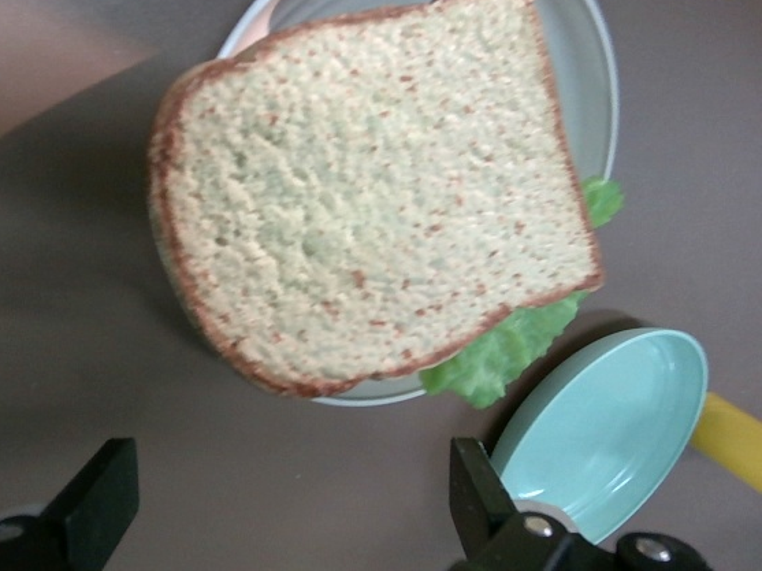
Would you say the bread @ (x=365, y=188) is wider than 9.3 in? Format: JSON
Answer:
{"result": false}
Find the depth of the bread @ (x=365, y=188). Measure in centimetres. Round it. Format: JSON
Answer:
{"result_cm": 15}
